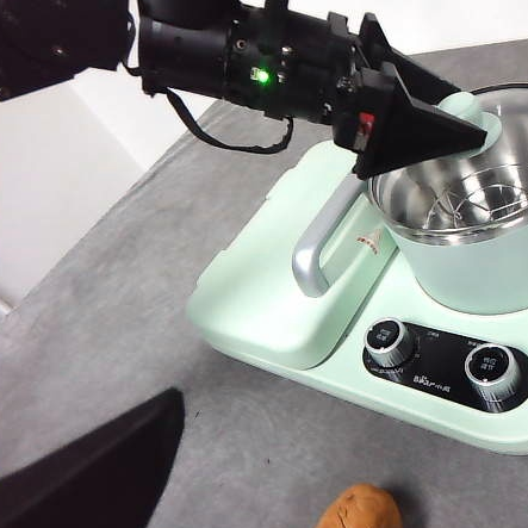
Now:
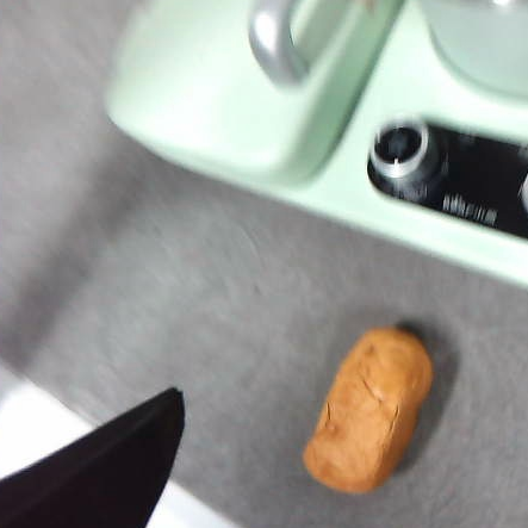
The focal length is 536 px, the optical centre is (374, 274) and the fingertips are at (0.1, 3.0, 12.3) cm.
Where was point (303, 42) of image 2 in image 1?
[327, 269]
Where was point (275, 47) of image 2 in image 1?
[309, 269]
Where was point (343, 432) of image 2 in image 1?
out of view
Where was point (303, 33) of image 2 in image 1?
[328, 263]
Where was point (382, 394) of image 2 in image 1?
out of view
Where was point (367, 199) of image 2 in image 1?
[359, 376]
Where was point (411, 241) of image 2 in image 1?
[389, 406]
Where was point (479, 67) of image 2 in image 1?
[439, 286]
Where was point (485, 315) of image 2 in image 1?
[449, 483]
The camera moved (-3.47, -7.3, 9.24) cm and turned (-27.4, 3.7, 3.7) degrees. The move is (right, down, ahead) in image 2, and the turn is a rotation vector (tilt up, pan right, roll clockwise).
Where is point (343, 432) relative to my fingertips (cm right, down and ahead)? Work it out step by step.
In image 1: out of view, so can't triangulate
Depth ≈ 28.3 cm
Right of the camera = (x - centre x) × depth / focal length = (343 - 374) × 28.3 / 536 = -1.6 cm
Down from the camera = (y - centre y) × depth / focal length = (432 - 274) × 28.3 / 536 = 8.3 cm
Offset = (right, down, depth) - fingertips = (-1.6, 8.3, 28.3) - (0.1, 3.0, 12.3) = (-1.7, 5.3, 16.0) cm
Would closing now pinch that exact spot? no
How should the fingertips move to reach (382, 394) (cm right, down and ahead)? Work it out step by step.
In image 1: out of view, so can't triangulate
Depth ≈ 28.1 cm
Right of the camera = (x - centre x) × depth / focal length = (382 - 374) × 28.1 / 536 = 0.4 cm
Down from the camera = (y - centre y) × depth / focal length = (394 - 274) × 28.1 / 536 = 6.3 cm
Offset = (right, down, depth) - fingertips = (0.4, 6.3, 28.1) - (0.1, 3.0, 12.3) = (0.3, 3.3, 15.8) cm
Would closing now pinch that exact spot? no
